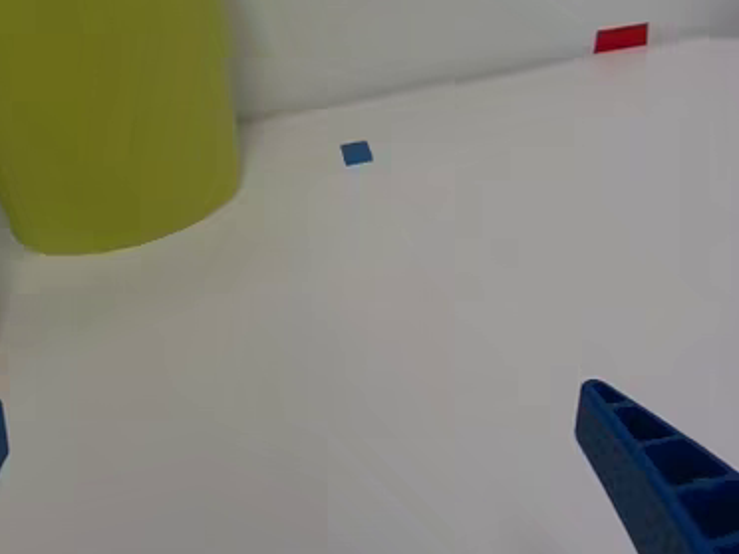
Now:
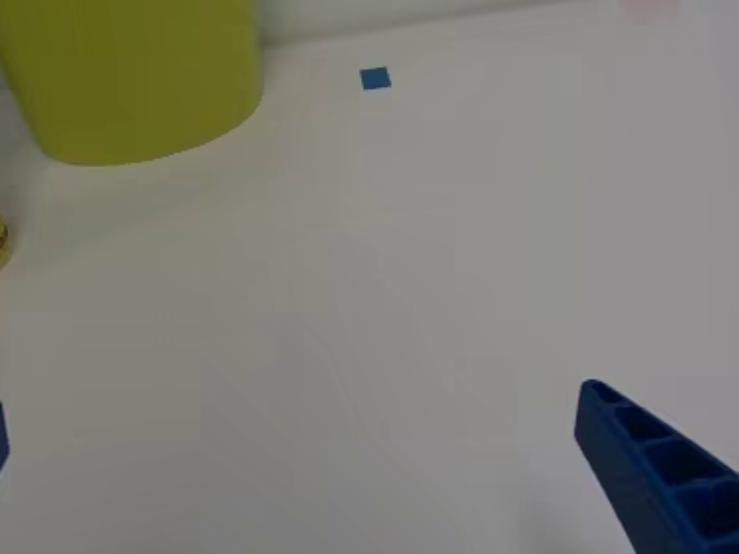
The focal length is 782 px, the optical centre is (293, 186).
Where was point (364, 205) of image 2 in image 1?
[355, 288]
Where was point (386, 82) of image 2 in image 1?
[367, 156]
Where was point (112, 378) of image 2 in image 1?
[102, 491]
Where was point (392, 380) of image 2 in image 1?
[399, 481]
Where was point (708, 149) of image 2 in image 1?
[696, 216]
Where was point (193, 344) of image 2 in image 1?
[187, 449]
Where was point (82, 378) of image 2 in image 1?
[70, 492]
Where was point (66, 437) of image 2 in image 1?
out of view
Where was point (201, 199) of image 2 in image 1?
[186, 288]
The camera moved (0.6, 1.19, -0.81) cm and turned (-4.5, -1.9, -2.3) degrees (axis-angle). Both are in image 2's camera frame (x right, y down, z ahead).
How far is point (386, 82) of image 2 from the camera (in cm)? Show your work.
In image 1: (367, 156)
Lens distortion: small
With the camera's turn undone = (367, 156) rotated by (4.5, 1.9, 2.3) degrees = (396, 98)
Shift in y = 98 - 82 = 16 px
Pixels from centre = 98 - 186 = -88 px
Depth = (focal length * move down - pixels from centre * move ahead) / shift = (782 * 1.19 - (-88) * (-0.81)) / 16 = (930.58 - 71.28) / 16 = 859.3 / 16 = 53.7 cm
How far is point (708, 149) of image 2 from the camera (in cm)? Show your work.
In image 1: (696, 216)
Lens distortion: small
With the camera's turn undone = (696, 216) rotated by (4.5, 1.9, 2.3) degrees = (729, 172)
Shift in y = 172 - 149 = 23 px
Pixels from centre = 172 - 186 = -14 px
Depth = (focal length * move down - pixels from centre * move ahead) / shift = (782 * 1.19 - (-14) * (-0.81)) / 23 = (930.58 - 11.34) / 23 = 919.24 / 23 = 40.0 cm
